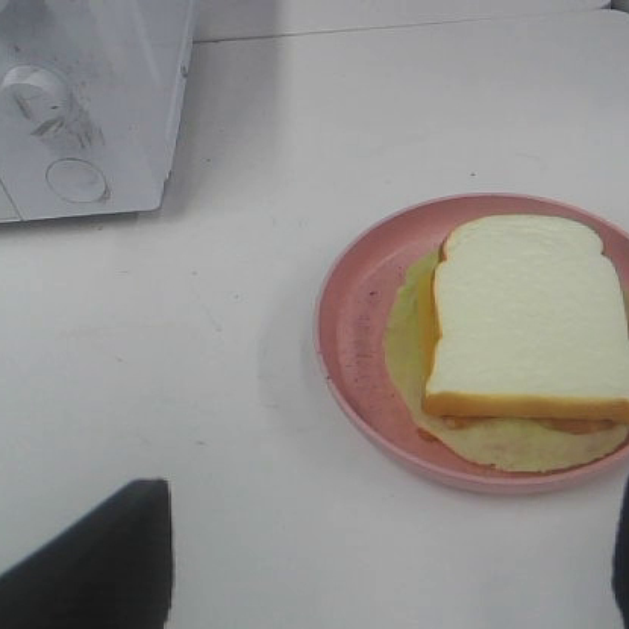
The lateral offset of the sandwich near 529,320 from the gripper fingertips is 7.6cm to the right.
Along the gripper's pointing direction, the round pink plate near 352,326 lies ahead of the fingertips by 32.0cm.
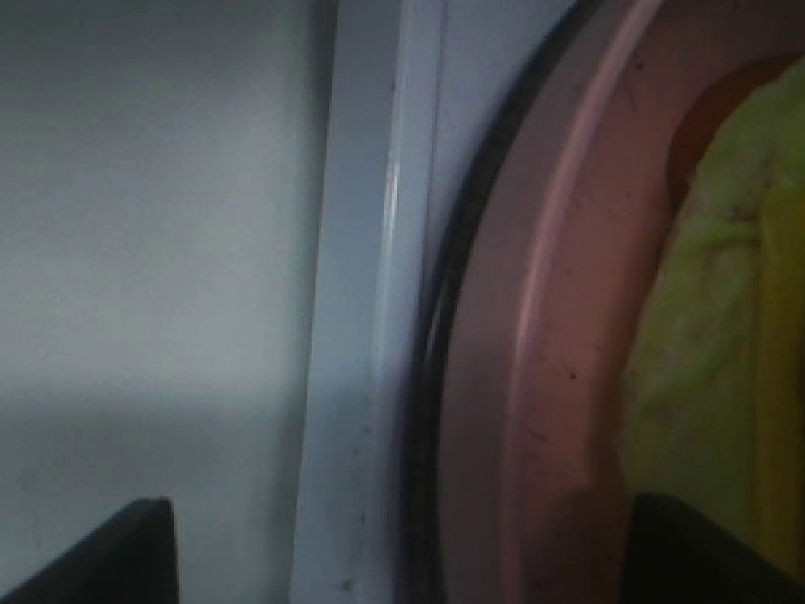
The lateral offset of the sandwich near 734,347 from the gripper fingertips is 5.7cm to the right.
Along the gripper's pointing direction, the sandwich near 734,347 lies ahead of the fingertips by 2.3cm.
